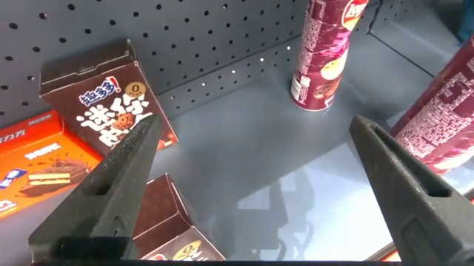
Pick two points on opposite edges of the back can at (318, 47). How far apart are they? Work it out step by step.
Physical size ~ 5.5 cm
Opposite edges: (302, 42), (346, 58)
Size in the image = sqrt((346 - 302)**2 + (58 - 42)**2) = 47 px
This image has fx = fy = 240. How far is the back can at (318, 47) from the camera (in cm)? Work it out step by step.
Depth = focal length * physical size / size in the image = 240 * 5.5 / 47 = 28.1 cm
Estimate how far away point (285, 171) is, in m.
0.314
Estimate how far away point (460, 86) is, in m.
0.190
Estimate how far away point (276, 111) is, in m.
0.368
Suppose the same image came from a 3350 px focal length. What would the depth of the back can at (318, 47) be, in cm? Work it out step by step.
Depth = focal length * physical size / size in the image = 3350 * 5.5 / 47 = 392.0 cm
